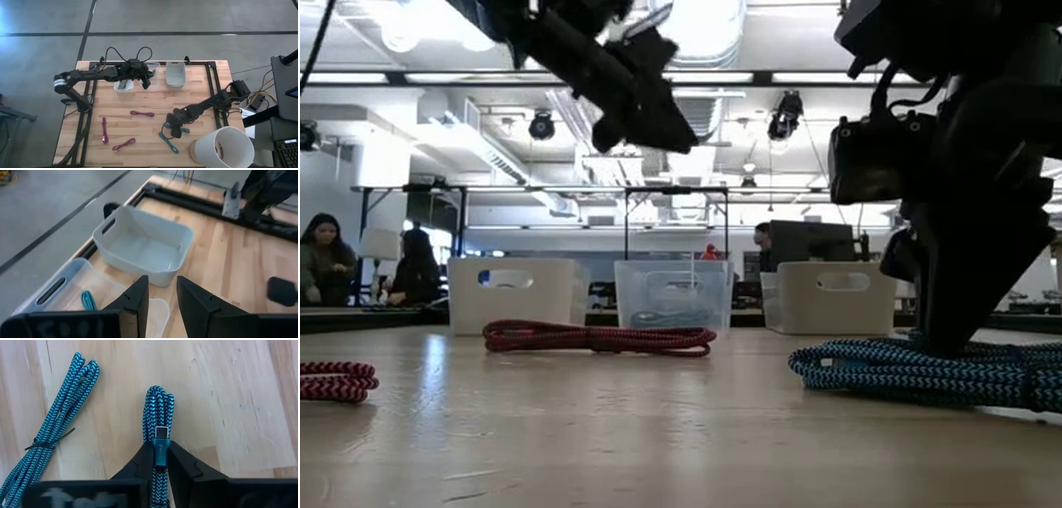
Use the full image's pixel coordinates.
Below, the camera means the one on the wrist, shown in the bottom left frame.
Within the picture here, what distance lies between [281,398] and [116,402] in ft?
0.36

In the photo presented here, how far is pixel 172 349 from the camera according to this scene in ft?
0.35

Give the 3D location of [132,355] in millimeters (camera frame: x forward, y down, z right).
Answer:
(116, -52, -12)

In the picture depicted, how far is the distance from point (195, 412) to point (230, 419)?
0.02 metres

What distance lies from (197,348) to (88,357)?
0.09 m

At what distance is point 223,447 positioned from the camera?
0.10 m

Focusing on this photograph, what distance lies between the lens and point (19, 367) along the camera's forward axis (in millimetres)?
143

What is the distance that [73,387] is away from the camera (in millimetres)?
114

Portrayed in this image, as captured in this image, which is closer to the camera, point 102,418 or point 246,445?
point 246,445

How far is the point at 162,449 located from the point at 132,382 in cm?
5.6

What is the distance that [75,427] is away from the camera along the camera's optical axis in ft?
0.42

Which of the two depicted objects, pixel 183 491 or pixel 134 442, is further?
pixel 134 442

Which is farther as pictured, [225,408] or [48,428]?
[48,428]

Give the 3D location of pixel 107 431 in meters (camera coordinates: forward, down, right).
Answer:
(0.122, 0.007, -0.033)

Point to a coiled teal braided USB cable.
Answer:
[158, 405]

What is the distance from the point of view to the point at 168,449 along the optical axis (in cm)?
9.6

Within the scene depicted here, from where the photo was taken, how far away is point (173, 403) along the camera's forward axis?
0.10 metres

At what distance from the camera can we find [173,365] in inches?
4.27

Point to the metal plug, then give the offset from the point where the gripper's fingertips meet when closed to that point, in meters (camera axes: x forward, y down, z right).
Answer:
(161, 452), offset (-0.012, 0.000, -0.002)
